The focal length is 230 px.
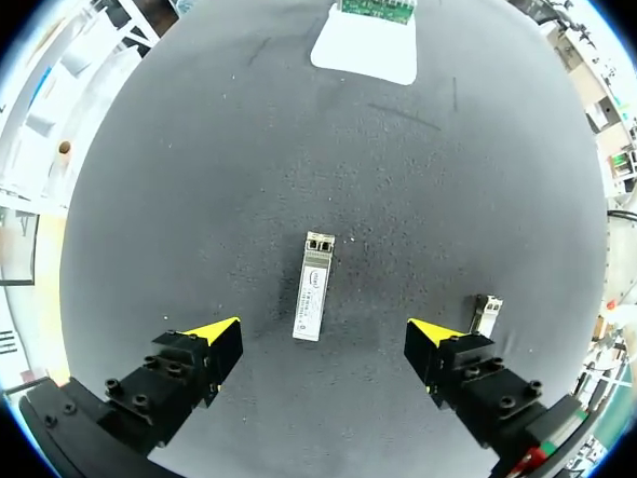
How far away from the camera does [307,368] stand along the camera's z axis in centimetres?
11.8

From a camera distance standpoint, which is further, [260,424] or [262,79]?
[262,79]

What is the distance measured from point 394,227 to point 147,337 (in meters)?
0.188

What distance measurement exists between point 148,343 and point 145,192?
0.113 m

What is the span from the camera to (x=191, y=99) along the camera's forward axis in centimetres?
13.7

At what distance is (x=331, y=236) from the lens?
0.123m

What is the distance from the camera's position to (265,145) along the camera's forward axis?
0.428ft

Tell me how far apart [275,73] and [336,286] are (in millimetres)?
156

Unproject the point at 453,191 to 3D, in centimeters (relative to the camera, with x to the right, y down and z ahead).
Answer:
(8.7, -3.0, 12.5)

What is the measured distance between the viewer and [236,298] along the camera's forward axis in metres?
0.123

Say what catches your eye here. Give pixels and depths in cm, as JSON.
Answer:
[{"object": "optical module", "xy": [312, 285], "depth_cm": 11.4}]

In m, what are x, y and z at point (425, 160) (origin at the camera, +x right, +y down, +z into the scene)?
(0.068, -0.050, 0.127)

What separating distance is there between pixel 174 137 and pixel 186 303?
0.396 feet

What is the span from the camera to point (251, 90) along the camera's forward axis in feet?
0.443

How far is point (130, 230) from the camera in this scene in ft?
0.423

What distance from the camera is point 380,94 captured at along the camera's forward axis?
0.132 m
